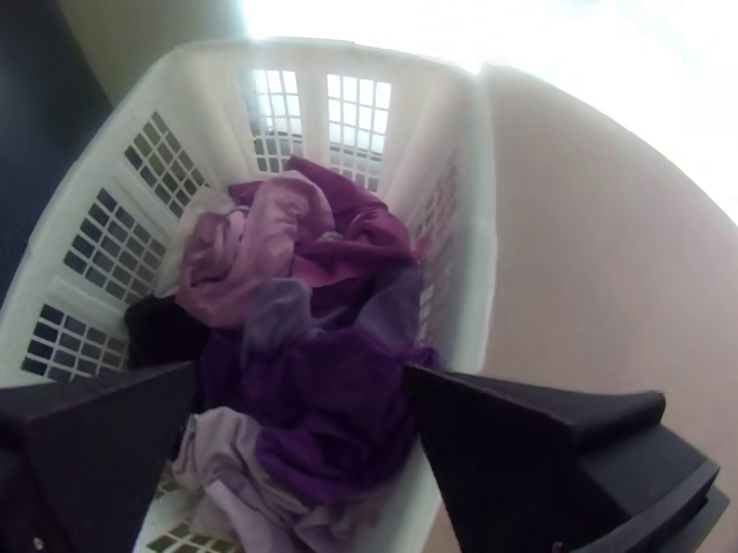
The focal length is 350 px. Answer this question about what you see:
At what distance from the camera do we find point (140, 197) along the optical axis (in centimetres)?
36.8

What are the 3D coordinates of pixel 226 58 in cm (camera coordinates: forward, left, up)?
(36.3, 16.7, 28.2)

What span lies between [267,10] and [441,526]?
761mm

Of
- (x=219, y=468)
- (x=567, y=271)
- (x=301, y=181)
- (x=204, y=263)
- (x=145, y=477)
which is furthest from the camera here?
(x=301, y=181)

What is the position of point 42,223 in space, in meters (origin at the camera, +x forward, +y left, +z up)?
(0.233, 0.314, 0.056)

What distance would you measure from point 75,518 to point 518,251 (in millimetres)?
303

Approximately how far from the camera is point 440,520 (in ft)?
0.623

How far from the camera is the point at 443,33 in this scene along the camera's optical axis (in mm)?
495

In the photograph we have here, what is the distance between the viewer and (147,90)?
0.323 metres

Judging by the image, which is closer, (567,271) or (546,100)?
(567,271)

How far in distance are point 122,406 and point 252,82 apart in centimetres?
45.5

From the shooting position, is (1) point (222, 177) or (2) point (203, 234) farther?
(1) point (222, 177)

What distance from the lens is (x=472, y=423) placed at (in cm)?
7.4

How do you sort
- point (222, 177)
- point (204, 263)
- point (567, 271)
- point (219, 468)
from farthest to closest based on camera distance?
point (222, 177), point (204, 263), point (567, 271), point (219, 468)

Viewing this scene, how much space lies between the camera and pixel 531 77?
1.285 feet

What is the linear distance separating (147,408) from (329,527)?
0.178m

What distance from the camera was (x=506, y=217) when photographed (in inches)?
11.24

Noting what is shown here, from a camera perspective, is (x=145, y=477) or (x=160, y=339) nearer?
(x=145, y=477)

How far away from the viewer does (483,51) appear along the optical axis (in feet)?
1.656

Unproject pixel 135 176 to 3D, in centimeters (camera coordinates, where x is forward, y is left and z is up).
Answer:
(35.0, 27.8, 12.6)

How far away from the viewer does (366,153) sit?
470mm

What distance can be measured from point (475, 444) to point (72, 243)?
0.394 meters

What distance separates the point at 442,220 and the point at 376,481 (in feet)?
0.710
